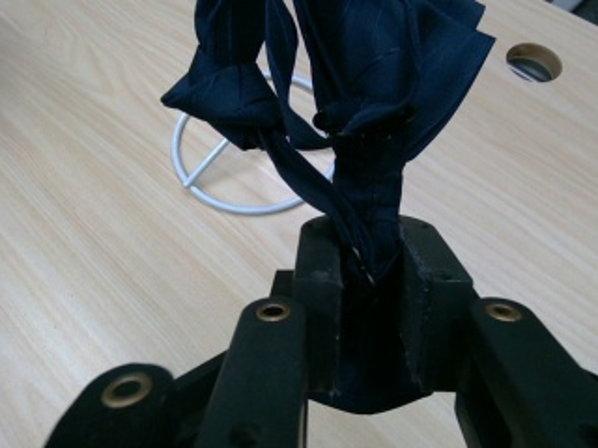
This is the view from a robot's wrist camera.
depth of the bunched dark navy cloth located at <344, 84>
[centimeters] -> 8 centimeters
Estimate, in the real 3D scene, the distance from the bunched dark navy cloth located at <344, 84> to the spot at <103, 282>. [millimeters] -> 257 millimeters
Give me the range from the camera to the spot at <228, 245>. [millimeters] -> 291 millimeters
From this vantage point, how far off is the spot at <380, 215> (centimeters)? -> 9 centimeters
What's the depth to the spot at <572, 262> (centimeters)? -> 27 centimeters
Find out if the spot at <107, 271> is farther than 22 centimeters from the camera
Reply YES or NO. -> YES
